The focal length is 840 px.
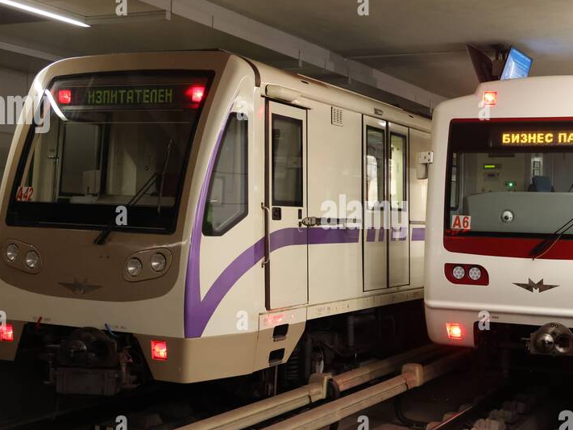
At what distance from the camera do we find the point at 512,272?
723cm

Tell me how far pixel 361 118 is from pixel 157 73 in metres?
2.50

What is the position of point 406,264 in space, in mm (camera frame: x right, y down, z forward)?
(1362, 556, 9485)

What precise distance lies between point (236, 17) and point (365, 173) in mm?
4006

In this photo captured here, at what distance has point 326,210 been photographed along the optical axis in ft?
25.0

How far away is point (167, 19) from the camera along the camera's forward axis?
11103mm

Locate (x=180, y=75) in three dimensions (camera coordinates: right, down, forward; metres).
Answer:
(-0.78, -1.04, 6.46)

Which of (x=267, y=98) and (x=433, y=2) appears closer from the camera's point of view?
(x=267, y=98)

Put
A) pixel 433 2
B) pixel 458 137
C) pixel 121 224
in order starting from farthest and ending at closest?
pixel 433 2 → pixel 458 137 → pixel 121 224

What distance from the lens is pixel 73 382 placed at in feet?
21.0

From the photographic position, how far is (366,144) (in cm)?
842

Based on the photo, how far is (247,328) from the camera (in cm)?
647

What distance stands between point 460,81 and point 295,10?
6084 mm

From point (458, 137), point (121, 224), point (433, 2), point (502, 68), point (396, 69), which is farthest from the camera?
point (396, 69)

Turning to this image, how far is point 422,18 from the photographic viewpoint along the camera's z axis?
11264mm

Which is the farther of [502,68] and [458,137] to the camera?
[502,68]

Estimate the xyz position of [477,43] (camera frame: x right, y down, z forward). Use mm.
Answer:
(2881, -2576, 12657)

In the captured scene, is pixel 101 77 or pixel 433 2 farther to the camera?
pixel 433 2

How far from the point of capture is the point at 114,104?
6.62 meters

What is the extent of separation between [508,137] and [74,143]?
144 inches

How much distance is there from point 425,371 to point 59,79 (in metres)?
4.32

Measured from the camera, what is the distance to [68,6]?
1007cm

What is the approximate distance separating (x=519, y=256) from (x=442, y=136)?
4.38 feet
